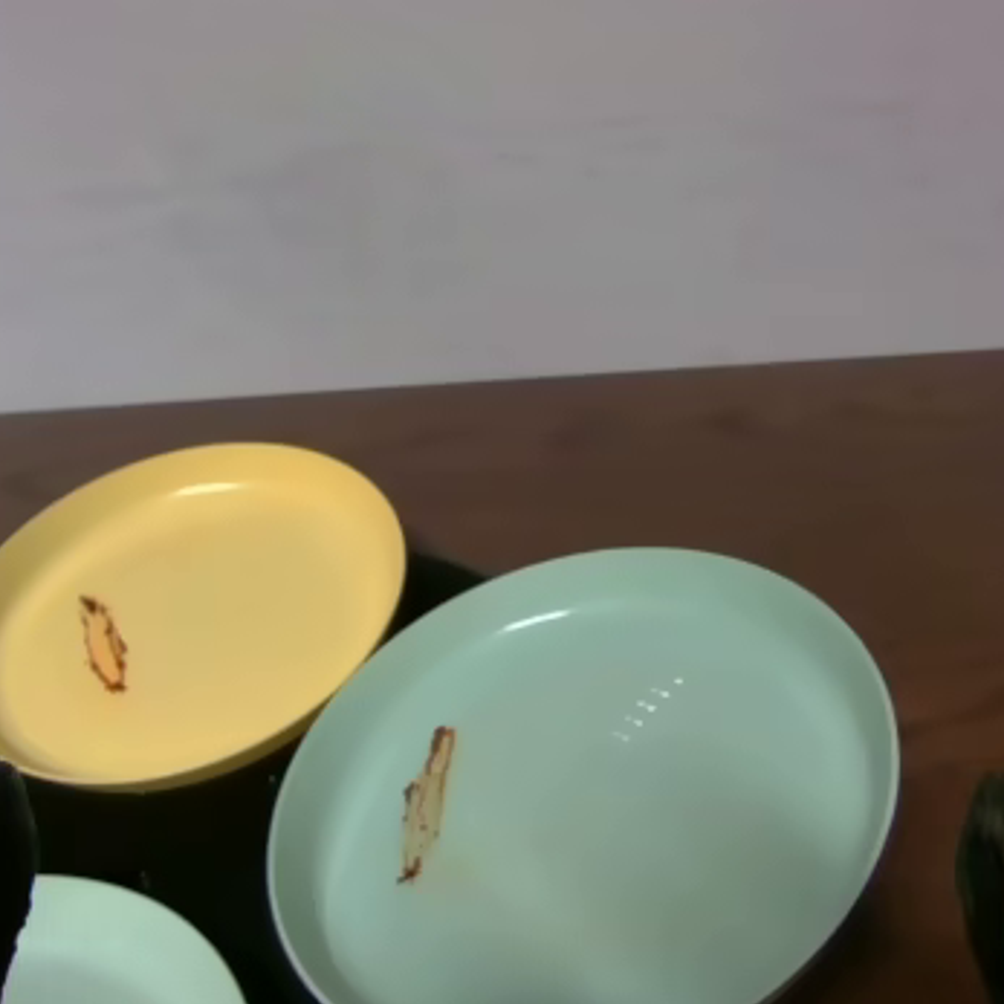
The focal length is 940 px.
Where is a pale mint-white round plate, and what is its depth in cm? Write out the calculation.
Position in the image: (585, 805)
Endpoints: (282, 791), (895, 791)
Size in the image = 895 - 282 = 613 px
True size: about 18.0 cm
Distance = focal length * true size / size in the image = 940 * 18.0 / 613 = 27.6 cm
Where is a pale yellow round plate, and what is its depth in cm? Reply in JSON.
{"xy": [175, 614], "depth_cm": 39.1}
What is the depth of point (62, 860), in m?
0.308
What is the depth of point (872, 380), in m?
0.556
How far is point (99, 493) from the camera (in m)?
0.423
